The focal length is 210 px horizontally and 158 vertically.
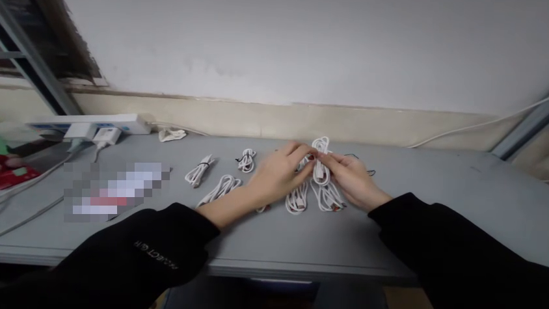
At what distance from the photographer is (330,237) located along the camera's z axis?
11.36 inches

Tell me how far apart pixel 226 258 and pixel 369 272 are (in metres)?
0.18

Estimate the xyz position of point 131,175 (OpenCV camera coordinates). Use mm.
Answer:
(-246, 48, 363)

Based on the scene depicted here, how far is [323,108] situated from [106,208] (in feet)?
1.63

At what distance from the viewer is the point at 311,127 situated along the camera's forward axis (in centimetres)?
53.8

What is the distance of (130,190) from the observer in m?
0.36

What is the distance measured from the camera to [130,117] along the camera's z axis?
1.637 ft

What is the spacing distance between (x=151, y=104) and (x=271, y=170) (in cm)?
45.2

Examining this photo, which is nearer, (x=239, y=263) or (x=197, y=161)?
(x=239, y=263)

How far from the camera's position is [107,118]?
0.50 meters

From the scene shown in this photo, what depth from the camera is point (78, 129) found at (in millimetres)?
477

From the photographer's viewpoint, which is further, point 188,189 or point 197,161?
point 197,161

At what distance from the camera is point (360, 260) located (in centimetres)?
26.5

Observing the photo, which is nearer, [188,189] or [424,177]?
[188,189]

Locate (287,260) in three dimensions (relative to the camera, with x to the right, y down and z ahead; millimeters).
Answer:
(16, 173, 255)

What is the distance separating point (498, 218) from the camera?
1.014 feet

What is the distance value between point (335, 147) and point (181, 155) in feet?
1.22

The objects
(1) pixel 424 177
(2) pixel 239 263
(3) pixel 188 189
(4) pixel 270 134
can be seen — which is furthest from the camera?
(4) pixel 270 134

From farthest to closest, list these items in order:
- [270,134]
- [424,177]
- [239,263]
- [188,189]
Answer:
1. [270,134]
2. [424,177]
3. [188,189]
4. [239,263]

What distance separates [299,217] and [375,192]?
122mm

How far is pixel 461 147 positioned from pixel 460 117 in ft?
0.43

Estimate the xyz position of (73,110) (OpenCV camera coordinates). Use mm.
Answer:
(-508, -149, 533)

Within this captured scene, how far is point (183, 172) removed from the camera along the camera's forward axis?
41.3 cm
